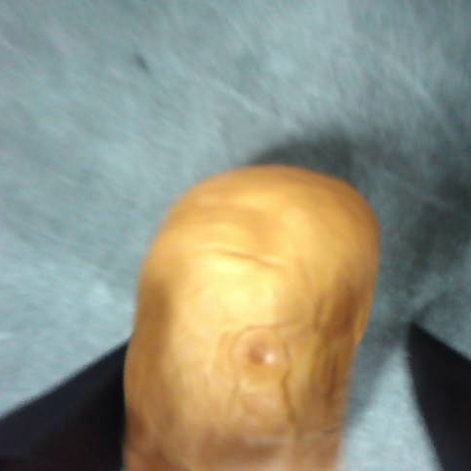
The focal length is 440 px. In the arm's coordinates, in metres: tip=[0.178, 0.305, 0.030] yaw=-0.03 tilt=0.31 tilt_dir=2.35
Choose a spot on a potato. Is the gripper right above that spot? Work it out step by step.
Potato: at (254, 325)
Going straight down, the gripper lands at: (284, 340)
Error right in the picture: about 0.004 m
Error up in the picture: about 0.021 m
Picture right, in the arm's axes = (cos(yaw), sin(yaw)) = (cos(-0.03), sin(-0.03)) = (1.000, -0.030)
Picture up, in the arm's axes = (-sin(yaw), cos(yaw)) = (0.030, 1.000)
Move = error right * picture right + error up * picture up = 0.004 * (1.000, -0.030) + 0.021 * (0.030, 1.000) = (0.005, 0.021) m
Target = tip + move = (0.178, 0.305) + (0.005, 0.021) = (0.183, 0.326) m
Length of the move = sqrt(0.005^2 + 0.021^2) = 0.022 m
Lined up (within 0.02 m)? 0.022 >= 0.02, so no
